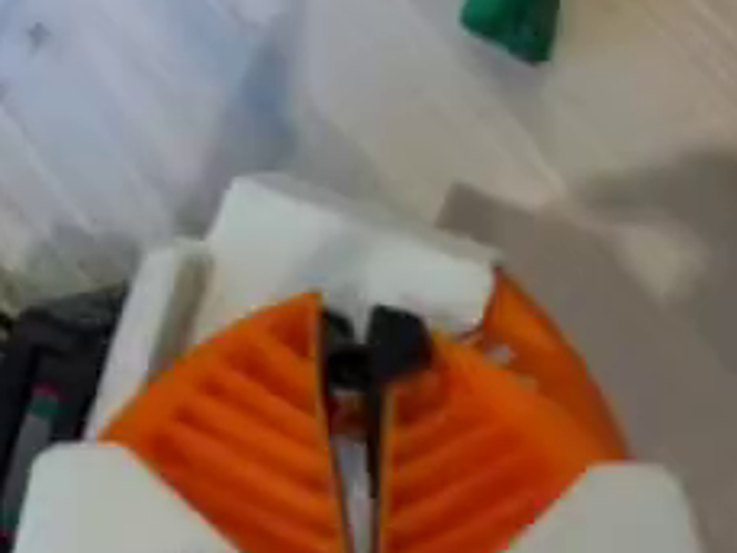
Q1. Report the depth value at the surface at (522, 104). (Unit: metres) Roughly is fine. Reply in plain English.
A1. The camera is 0.38 m from the surface at (522, 104).

Q2. Need depth of the surface at (4, 233) from the camera. (Unit: metres) Roughly is fine. Reply in plain English.
A2. Roughly 0.43 m from the viewpoint.

Q3. How far off is the surface at (278, 551) from whoever took this picture in metres? Roughly is fine. Reply in plain English.
A3. I'd estimate 0.15 m.

Q4. Let me know whether the surface at (307, 107) is farther from the camera than 0.32 m. Answer yes or no.
A4. yes

